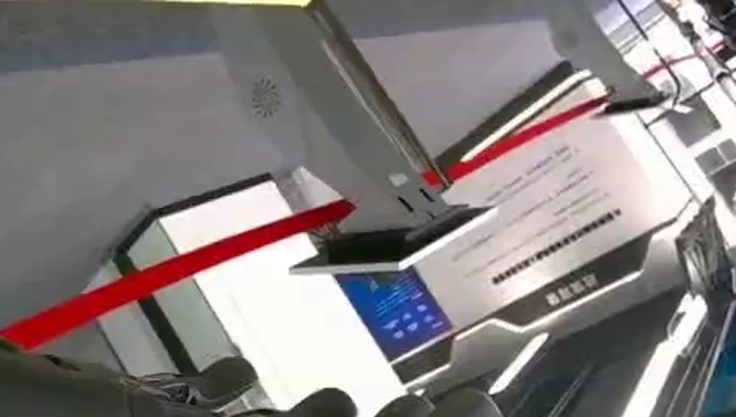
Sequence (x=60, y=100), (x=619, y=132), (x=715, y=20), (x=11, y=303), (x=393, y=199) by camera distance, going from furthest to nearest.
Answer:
(x=619, y=132) → (x=715, y=20) → (x=11, y=303) → (x=60, y=100) → (x=393, y=199)

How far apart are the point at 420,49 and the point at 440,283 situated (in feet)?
12.14

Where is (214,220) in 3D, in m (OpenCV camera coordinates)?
(-0.875, 0.071, 3.724)

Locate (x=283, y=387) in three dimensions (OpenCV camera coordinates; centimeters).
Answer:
(-43.6, 91.5, 332.9)

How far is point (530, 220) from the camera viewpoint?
6.80 m

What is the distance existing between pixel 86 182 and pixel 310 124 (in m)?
1.53

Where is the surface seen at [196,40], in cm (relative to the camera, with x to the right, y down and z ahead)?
(-59.6, -58.0, 228.6)

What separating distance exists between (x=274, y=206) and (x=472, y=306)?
3495 millimetres

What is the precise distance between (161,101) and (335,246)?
124.6cm

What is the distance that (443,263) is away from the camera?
706.4 cm

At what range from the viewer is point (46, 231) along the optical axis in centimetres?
288.8

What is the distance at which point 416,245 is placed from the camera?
4.688 feet

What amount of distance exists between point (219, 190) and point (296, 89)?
92.38 inches

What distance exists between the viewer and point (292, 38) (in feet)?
5.50

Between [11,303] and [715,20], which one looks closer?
[11,303]

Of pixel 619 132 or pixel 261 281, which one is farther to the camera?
pixel 619 132

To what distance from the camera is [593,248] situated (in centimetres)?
656.9

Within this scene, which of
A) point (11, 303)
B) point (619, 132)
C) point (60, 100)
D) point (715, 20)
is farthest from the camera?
point (619, 132)

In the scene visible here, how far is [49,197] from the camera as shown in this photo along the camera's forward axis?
103.29 inches

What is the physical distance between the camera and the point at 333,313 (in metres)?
3.86

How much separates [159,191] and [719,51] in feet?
11.78

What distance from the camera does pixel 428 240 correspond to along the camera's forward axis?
1.46m
